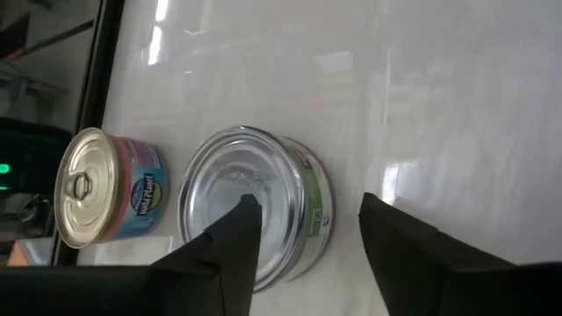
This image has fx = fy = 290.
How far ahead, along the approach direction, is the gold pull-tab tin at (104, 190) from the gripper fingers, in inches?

Approximately 2.9 in

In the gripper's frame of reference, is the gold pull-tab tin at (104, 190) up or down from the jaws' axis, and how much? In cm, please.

Down: 2.8 cm

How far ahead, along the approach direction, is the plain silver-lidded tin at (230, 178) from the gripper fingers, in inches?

Approximately 1.1 in

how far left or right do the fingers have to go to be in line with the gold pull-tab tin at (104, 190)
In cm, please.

Left: 13.0 cm

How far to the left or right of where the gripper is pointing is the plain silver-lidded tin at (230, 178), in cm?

Left: 3.5 cm

